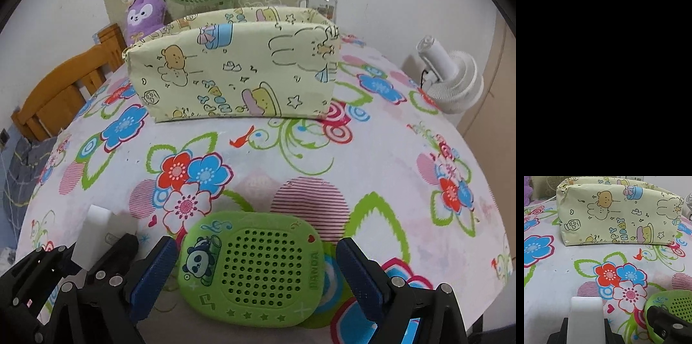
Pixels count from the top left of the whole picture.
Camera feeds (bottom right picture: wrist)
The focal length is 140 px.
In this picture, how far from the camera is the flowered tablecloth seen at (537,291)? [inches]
5.7 in

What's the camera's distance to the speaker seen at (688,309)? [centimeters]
13.7 cm

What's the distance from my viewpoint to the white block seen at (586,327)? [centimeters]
8.2 cm

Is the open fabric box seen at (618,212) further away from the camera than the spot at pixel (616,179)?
no

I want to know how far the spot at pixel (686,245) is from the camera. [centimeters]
26.9 cm

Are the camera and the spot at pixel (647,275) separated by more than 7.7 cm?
yes

